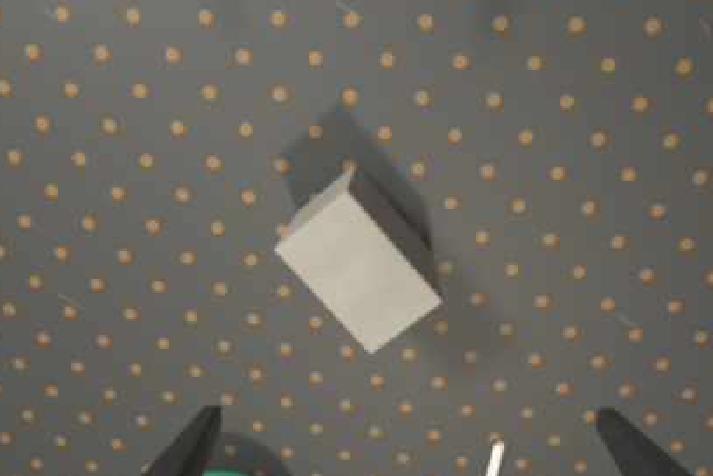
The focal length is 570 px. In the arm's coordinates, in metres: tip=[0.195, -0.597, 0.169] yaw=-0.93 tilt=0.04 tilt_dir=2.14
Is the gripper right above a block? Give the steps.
Block: at (361, 260)
Where the gripper would land: (401, 263)
Gap right in the image ≈ -0.016 m
Gap up in the image ≈ 0.000 m
Image right, in the arm's axes = (cos(yaw), sin(yaw)) = (cos(-0.93), sin(-0.93)) = (0.598, -0.802)
Image up, in the arm's axes = (-sin(yaw), cos(yaw)) = (0.802, 0.598)
Move = gap right × image right + gap up × image up = -0.016 × (0.598, -0.802) + 0.000 × (0.802, 0.598) = (-0.010, 0.013) m
Target = tip + move = (0.195, -0.597) + (-0.010, 0.013) = (0.185, -0.584) m
Length of the move = √((-0.010)² + 0.013²) = 0.016 m
Lined up (within 0.02 m)? 0.016 < 0.02, so yes
